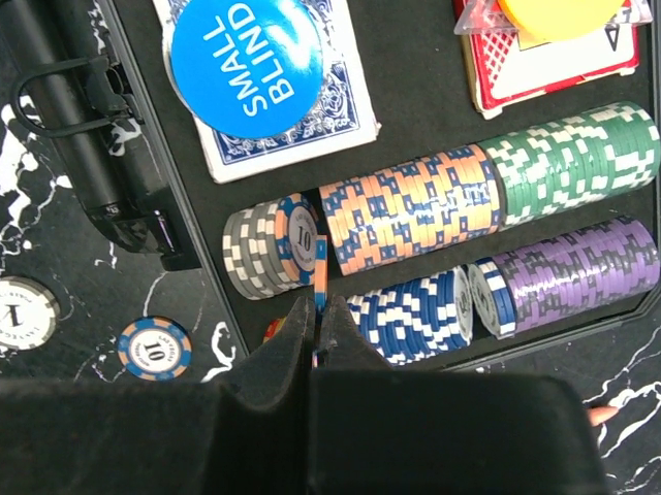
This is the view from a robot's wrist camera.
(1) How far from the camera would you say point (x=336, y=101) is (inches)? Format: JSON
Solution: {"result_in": 6.6}
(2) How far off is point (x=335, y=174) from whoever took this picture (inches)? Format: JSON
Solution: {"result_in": 7.2}
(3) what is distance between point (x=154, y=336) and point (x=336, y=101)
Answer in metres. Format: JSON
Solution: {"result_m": 0.168}
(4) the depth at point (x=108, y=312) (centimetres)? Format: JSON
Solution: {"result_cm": 24.9}
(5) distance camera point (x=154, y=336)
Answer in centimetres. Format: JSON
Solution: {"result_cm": 25.2}
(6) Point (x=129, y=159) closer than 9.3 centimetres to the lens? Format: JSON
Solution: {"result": false}
